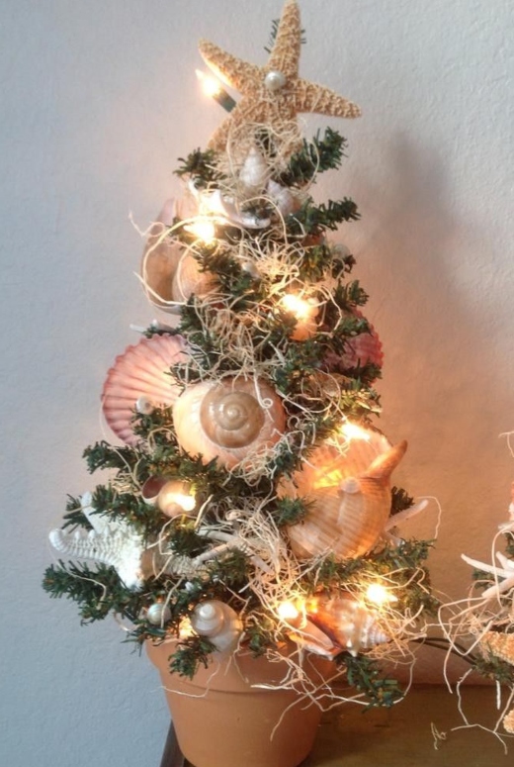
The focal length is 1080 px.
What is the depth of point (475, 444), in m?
0.696
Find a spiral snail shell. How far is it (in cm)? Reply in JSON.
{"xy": [171, 263], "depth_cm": 59.1}
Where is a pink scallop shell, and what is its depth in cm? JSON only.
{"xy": [140, 381], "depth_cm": 61.0}
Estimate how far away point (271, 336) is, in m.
0.566
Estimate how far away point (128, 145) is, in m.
0.686
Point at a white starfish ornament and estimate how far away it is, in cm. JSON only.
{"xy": [137, 552], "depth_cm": 56.1}
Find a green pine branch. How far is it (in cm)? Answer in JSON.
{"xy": [320, 217], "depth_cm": 57.2}
